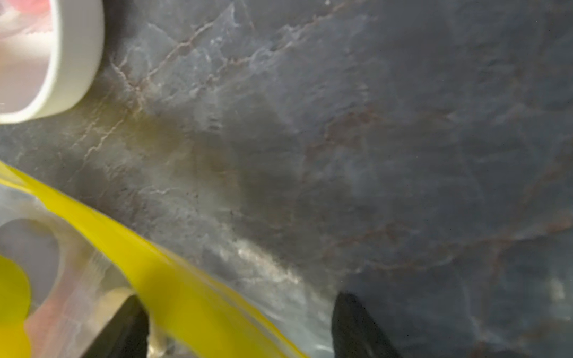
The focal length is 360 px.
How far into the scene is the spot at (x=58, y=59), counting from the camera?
about 8.4 cm
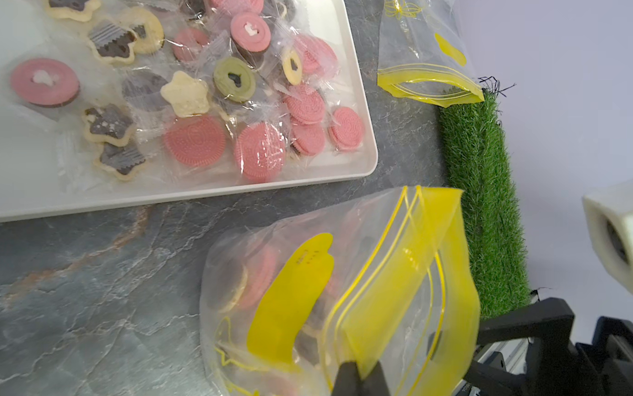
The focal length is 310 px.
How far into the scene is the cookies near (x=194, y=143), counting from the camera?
about 24.5 cm
